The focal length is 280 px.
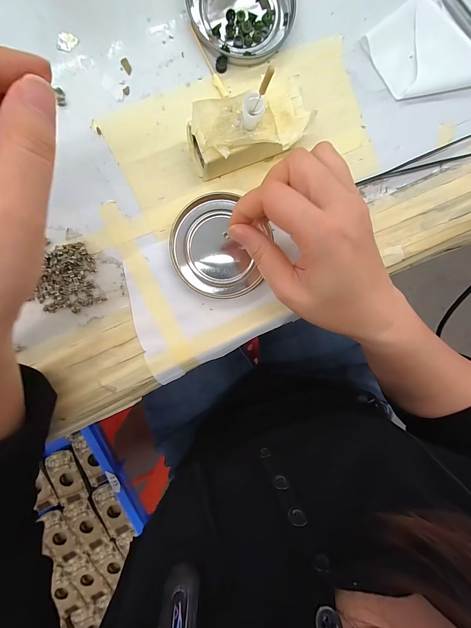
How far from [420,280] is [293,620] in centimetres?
121.8

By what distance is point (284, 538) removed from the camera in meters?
0.159

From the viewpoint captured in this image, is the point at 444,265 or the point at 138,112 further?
the point at 444,265

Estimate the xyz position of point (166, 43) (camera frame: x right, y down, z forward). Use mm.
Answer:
(-52, -203, 209)

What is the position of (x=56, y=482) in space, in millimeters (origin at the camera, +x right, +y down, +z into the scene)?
(-325, 305, 504)

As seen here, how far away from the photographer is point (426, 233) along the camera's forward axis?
241 millimetres

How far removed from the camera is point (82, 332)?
0.723 ft

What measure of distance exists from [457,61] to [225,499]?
0.378m

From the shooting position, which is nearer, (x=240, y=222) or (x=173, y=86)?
(x=240, y=222)

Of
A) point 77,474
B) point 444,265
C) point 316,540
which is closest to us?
point 316,540

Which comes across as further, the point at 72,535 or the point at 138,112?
the point at 72,535

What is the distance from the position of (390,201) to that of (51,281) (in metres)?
0.281

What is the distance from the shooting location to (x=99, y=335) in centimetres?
22.1

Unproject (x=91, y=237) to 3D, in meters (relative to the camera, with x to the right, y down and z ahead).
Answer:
(-0.112, -0.059, 0.216)

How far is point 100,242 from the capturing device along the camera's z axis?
8.54 inches

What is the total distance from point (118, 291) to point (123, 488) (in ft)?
1.365

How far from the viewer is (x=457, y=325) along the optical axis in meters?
1.213

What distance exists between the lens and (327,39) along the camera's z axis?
0.220 metres

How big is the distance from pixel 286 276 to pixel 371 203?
120 millimetres

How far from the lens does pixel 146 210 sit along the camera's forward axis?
219 mm

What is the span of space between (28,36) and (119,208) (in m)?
0.132

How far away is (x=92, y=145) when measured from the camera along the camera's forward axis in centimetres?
20.9

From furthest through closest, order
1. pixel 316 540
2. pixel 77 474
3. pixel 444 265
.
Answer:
1. pixel 444 265
2. pixel 77 474
3. pixel 316 540
